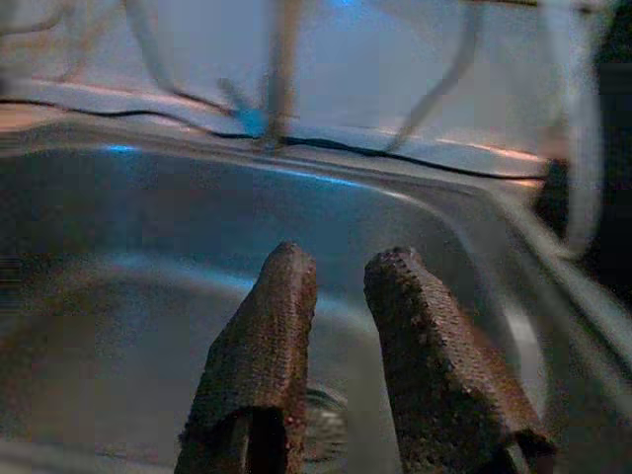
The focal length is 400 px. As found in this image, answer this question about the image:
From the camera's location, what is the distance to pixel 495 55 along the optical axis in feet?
1.450

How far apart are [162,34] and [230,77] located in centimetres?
9.8

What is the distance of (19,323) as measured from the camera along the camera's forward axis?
15.95 inches

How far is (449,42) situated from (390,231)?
226 millimetres

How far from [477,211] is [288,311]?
372mm

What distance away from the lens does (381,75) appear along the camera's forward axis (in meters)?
0.474

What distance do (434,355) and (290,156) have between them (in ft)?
1.418

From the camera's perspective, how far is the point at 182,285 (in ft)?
1.631

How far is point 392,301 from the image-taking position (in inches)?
3.26

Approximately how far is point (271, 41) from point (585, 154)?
356 mm

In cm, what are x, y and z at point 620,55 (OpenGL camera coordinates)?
(23.2, 13.1, -29.5)

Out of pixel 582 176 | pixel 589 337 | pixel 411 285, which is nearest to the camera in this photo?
pixel 411 285

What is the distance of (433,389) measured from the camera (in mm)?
63

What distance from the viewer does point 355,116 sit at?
502mm

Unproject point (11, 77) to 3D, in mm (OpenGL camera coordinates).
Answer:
(-420, 211, -546)

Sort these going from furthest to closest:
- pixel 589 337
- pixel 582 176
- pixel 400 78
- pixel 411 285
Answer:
pixel 400 78 > pixel 582 176 > pixel 589 337 > pixel 411 285

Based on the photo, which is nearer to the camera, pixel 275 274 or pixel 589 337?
pixel 275 274

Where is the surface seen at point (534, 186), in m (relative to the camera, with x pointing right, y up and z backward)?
(0.265, 0.052, -0.468)

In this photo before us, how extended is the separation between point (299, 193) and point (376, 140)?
0.133 m

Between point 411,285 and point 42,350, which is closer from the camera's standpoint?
point 411,285

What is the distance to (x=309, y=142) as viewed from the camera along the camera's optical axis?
51.8cm

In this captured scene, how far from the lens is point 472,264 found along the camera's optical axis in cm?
31.6

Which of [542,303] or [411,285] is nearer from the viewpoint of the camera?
[411,285]
